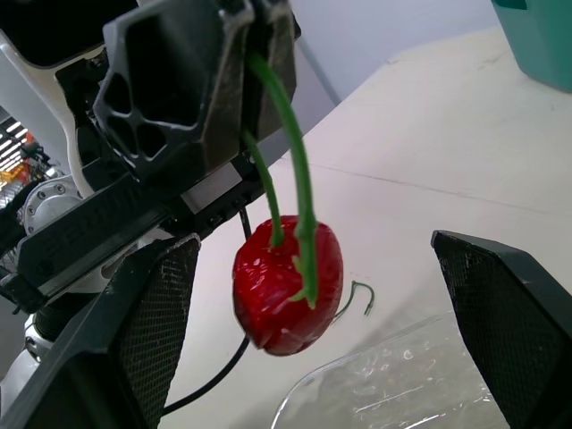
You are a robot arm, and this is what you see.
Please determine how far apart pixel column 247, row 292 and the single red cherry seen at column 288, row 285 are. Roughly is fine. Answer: 1 centimeter
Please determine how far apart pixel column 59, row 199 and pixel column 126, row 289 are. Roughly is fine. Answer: 18 centimeters
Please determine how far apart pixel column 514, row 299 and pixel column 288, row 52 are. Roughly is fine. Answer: 6 centimeters
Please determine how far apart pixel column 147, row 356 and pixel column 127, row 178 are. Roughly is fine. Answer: 5 centimeters
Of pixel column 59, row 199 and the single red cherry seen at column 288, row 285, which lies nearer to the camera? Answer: The single red cherry seen at column 288, row 285
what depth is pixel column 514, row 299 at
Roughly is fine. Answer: 7 centimeters
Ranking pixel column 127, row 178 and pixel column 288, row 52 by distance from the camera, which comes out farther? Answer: Pixel column 127, row 178
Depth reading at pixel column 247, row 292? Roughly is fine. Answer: 8 centimeters
